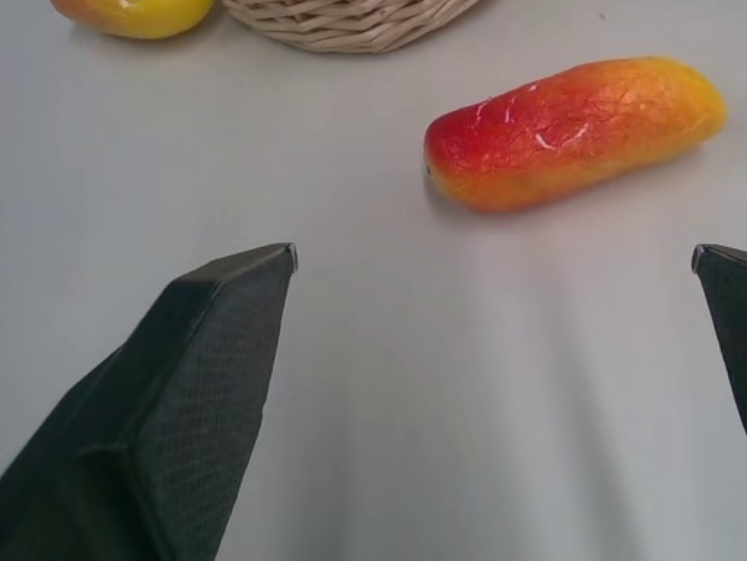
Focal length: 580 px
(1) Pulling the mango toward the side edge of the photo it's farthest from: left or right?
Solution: left
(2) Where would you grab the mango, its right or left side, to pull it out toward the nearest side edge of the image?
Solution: right
